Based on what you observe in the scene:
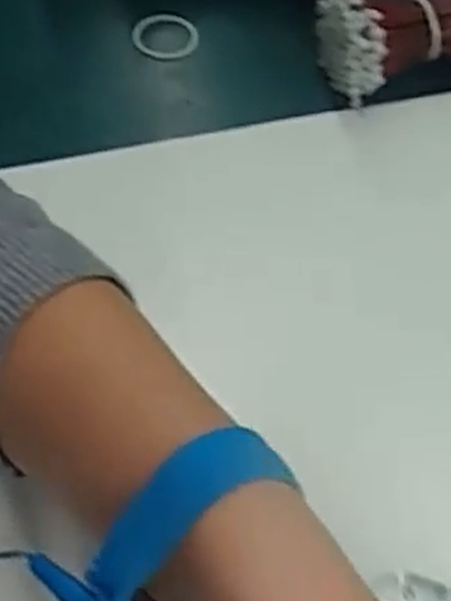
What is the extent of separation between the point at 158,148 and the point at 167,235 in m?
0.06

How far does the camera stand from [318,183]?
0.45 meters

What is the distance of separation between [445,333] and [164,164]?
0.19 m

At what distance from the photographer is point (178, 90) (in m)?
0.52

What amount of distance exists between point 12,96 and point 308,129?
0.728 ft

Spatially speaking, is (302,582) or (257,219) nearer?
(302,582)

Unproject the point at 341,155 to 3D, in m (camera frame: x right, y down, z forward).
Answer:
(0.059, -0.073, 0.441)

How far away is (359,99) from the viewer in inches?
17.22

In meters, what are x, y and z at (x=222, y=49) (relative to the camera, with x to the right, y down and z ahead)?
(-0.001, -0.141, 0.487)

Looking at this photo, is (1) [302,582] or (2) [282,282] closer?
(1) [302,582]

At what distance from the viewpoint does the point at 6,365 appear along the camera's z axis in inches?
10.57

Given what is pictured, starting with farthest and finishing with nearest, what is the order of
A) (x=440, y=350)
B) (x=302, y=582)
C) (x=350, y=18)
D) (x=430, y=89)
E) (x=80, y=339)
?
(x=440, y=350)
(x=430, y=89)
(x=350, y=18)
(x=80, y=339)
(x=302, y=582)

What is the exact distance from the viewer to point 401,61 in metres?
0.44

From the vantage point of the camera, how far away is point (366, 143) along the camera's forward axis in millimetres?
443

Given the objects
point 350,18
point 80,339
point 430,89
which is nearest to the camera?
point 80,339

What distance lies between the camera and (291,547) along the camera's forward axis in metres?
0.21

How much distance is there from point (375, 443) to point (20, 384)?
317mm

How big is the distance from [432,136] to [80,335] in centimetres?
25.1

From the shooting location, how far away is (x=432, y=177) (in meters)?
0.45

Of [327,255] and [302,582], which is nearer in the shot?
[302,582]

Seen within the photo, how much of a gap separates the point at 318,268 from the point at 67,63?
195mm

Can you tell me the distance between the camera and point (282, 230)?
1.541 feet

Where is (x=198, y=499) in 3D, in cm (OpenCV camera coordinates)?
(-0.6, 4.8, 22.2)
